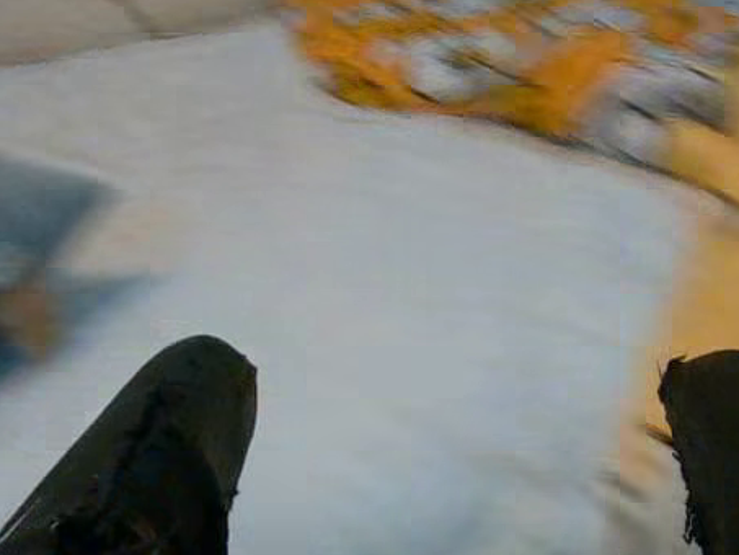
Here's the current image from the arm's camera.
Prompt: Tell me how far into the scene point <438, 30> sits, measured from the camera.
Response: 37.6 inches

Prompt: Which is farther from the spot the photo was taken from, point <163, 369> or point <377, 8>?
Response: point <377, 8>

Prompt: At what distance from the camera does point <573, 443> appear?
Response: 12.6 inches

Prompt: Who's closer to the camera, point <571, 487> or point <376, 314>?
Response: point <571, 487>

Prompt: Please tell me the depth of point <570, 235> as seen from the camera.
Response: 18.1 inches

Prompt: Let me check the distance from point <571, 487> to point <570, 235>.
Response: 8.1 inches

